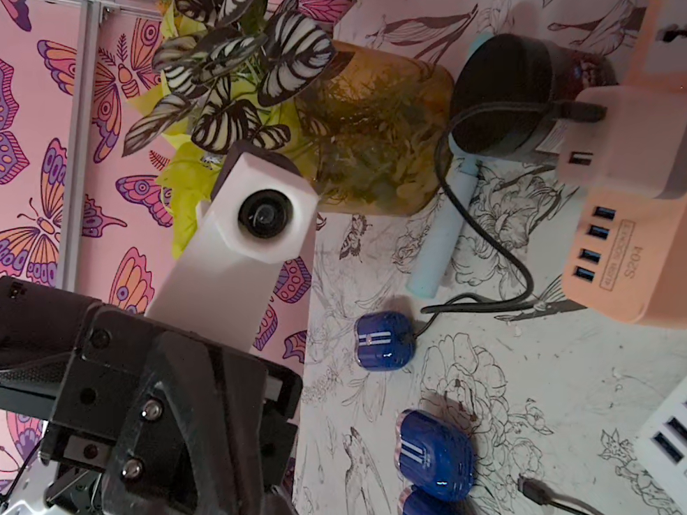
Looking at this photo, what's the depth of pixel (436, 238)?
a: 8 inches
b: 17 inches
b
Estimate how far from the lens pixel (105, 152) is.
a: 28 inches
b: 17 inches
a
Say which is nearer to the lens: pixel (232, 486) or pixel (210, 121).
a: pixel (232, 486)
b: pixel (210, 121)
a
